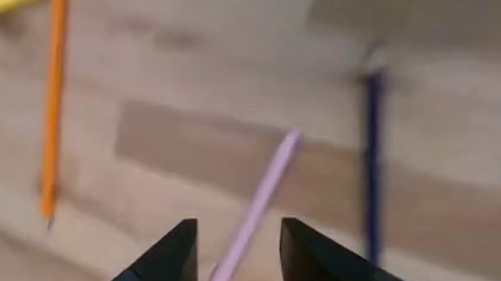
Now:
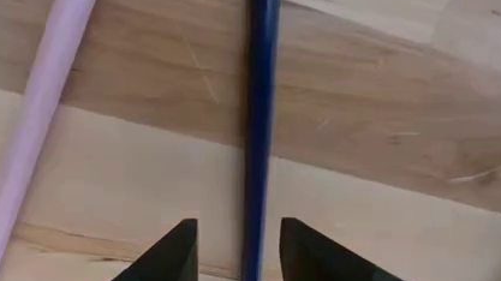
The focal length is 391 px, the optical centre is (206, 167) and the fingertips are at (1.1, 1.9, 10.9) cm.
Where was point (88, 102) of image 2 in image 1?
[280, 209]
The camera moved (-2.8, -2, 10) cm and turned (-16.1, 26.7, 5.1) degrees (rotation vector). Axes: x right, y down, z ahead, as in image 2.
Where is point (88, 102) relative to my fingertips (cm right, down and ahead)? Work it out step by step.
Same point in image 1: (280, 209)
Lens distortion: small
With the camera's turn undone = (280, 209) rotated by (16.1, -26.7, -5.1) degrees = (91, 98)
Shift in y = 98 - 102 = -4 px, too small to triangulate
Estimated depth ≈ 11.5 cm
Right of the camera = (x - centre x) · depth / focal length = (88 - 206) · 11.5 / 391 = -3.5 cm
Down from the camera = (y - centre y) · depth / focal length = (102 - 167) · 11.5 / 391 = -1.9 cm
Offset = (right, down, depth) - fingertips = (-3.5, -1.9, 11.5) - (1.1, 1.9, 10.9) = (-4.6, -3.8, 0.6) cm
Between the fingers? no
